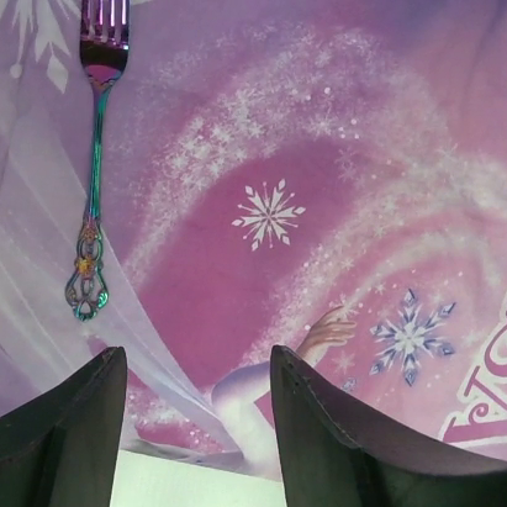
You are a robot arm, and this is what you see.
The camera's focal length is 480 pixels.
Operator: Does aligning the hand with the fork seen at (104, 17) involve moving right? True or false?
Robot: false
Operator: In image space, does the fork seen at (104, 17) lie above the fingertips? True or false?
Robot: true
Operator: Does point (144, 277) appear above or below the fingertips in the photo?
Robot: above
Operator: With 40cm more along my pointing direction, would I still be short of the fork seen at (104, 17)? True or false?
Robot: false
